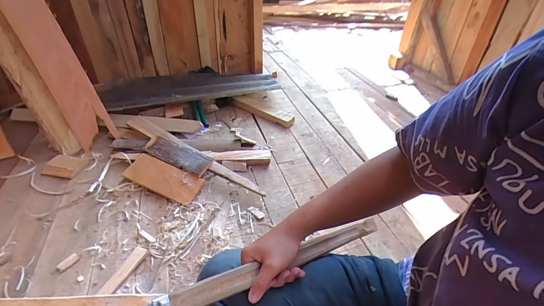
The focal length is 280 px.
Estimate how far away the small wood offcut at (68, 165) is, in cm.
91.2
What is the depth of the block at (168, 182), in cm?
85.0
